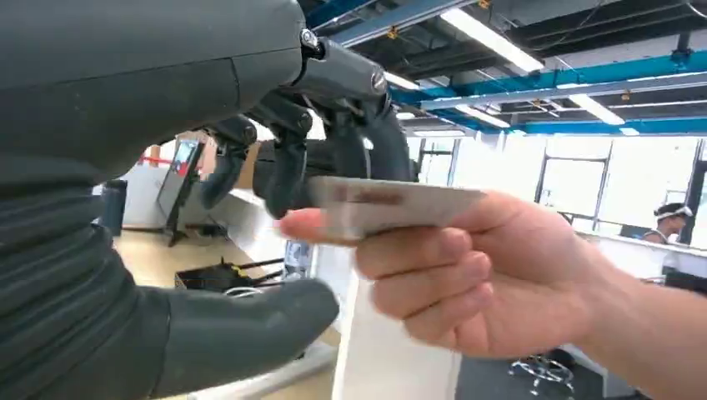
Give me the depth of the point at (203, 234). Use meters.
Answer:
1.38 m
